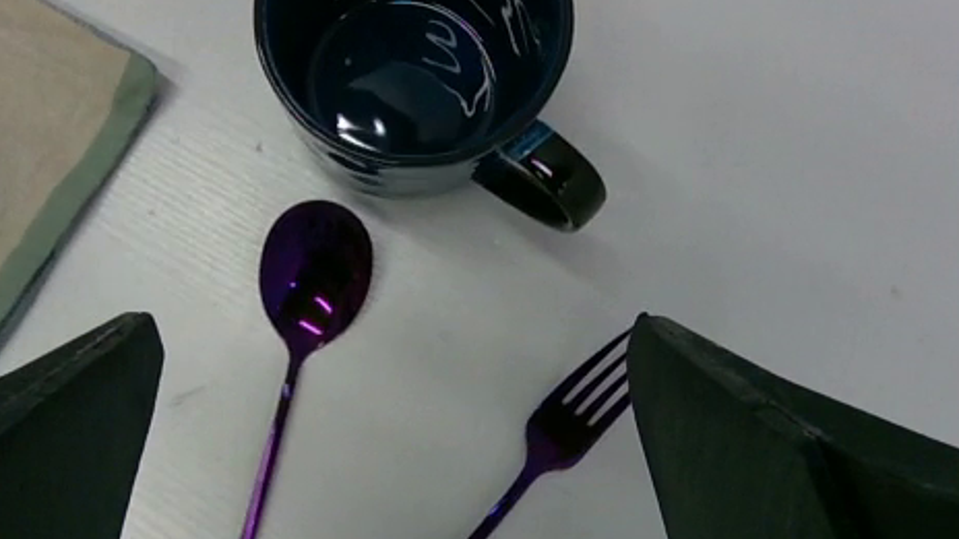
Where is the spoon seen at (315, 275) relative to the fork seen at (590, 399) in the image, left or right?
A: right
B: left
B
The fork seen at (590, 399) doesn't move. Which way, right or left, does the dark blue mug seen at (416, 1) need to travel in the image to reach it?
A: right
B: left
A
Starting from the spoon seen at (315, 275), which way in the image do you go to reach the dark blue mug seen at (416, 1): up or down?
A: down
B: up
B
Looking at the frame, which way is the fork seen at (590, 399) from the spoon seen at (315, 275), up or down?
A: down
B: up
A
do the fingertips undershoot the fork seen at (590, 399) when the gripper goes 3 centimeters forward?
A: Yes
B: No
A
